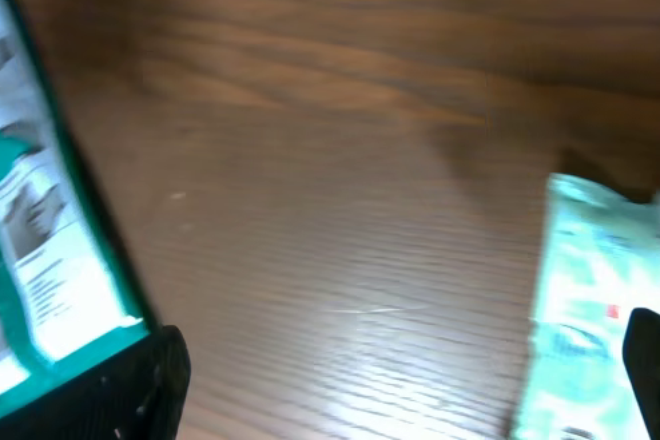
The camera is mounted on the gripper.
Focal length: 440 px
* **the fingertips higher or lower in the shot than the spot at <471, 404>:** Higher.
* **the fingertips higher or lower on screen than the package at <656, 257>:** Lower.
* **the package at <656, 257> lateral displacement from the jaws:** 9.2 cm right.
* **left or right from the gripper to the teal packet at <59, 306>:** Left.
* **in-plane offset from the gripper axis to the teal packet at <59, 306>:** 18.7 cm left / 8.3 cm down.
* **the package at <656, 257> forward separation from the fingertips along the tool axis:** 5.8 cm.
